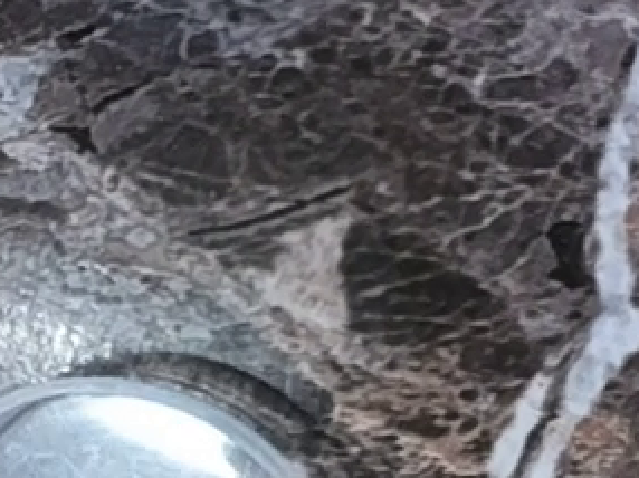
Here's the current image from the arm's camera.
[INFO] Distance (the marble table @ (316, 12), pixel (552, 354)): 5.4 centimetres.
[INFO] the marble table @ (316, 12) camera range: 9.7 centimetres.
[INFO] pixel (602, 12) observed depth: 9.1 centimetres.
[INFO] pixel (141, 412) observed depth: 10.2 centimetres.
